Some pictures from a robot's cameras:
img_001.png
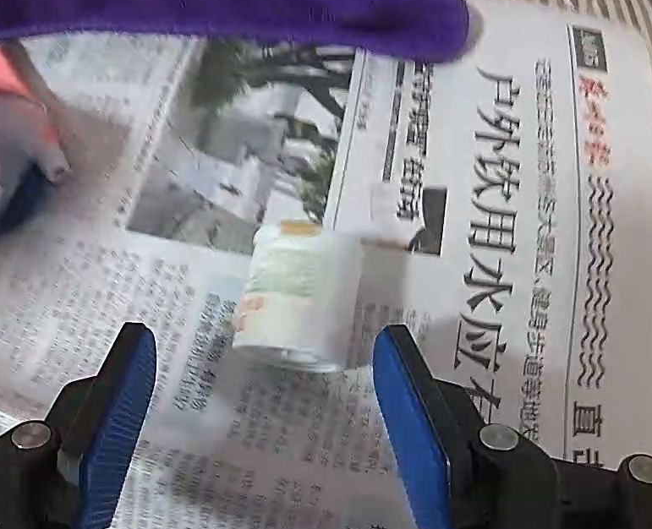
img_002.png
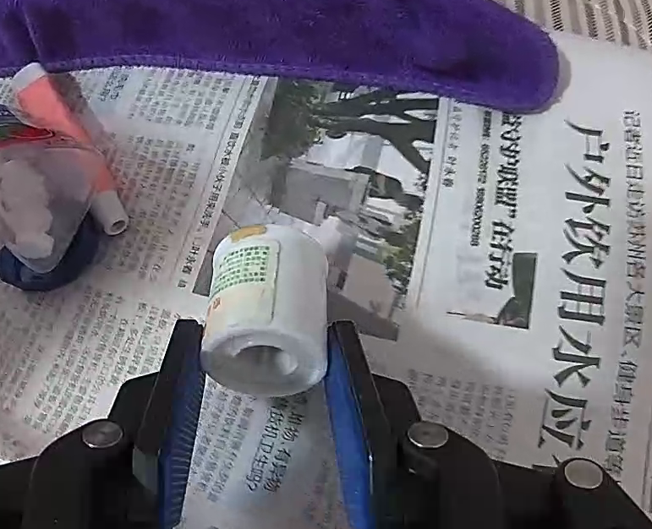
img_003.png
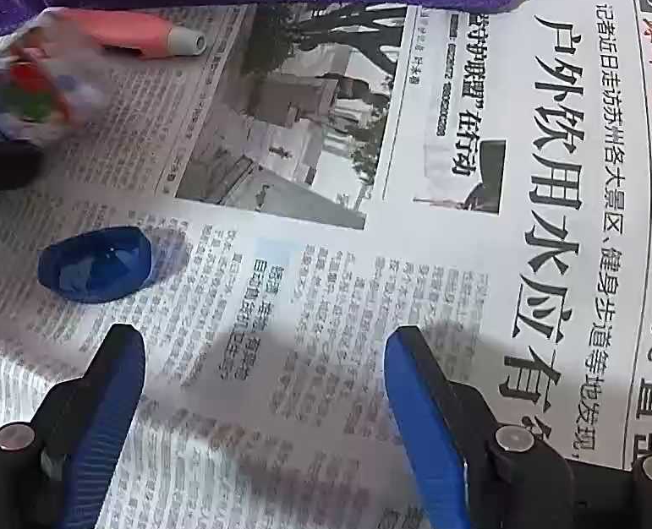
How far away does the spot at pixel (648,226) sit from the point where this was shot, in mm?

124

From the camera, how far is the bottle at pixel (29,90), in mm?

143

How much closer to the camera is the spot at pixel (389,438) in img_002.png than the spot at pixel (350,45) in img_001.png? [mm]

88

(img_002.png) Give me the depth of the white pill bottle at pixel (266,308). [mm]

108

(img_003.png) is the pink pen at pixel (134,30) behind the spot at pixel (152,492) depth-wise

yes

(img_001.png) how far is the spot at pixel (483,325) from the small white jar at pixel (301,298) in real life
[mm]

56

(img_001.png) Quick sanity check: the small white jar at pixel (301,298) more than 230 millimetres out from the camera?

no

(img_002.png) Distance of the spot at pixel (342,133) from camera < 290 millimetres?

yes

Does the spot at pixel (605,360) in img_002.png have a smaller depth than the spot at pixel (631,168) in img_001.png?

yes

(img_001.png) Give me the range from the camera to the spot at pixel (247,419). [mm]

133

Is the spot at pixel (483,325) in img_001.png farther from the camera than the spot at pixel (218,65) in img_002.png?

no

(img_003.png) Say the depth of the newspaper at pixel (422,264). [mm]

136

